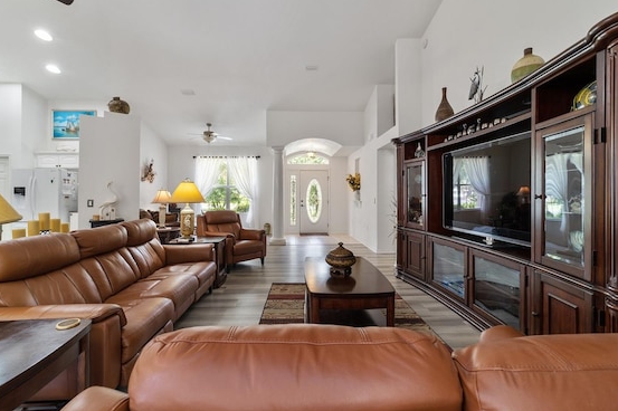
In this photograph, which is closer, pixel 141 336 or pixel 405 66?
pixel 141 336

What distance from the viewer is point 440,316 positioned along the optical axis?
289cm

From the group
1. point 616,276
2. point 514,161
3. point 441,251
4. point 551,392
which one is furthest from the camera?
point 441,251

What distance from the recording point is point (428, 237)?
352cm

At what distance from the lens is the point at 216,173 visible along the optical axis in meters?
8.85

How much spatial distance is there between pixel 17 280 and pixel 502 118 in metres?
3.72

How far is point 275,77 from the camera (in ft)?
17.4

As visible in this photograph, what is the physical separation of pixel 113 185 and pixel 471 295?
4.59 m

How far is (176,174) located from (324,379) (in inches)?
366

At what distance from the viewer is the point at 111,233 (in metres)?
2.56

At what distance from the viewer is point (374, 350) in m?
0.59

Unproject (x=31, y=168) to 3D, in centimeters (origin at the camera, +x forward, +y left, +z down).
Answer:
(588, 559, -76)

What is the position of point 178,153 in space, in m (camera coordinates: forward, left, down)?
(8.83, 3.96, -1.58)

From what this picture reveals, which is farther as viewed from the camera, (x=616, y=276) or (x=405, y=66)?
(x=405, y=66)

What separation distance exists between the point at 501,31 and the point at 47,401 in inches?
169

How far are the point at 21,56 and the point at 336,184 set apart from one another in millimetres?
7390

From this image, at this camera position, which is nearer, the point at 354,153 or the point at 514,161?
the point at 514,161

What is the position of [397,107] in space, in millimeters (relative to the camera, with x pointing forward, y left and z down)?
(4576, -1384, -1540)

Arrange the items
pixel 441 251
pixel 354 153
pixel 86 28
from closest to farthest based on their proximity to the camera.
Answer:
1. pixel 441 251
2. pixel 86 28
3. pixel 354 153

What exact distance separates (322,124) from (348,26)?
2.97m

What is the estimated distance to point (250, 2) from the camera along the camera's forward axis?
3.52 meters

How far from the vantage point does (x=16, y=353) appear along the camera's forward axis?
3.45 feet

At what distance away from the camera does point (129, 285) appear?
2.59 m
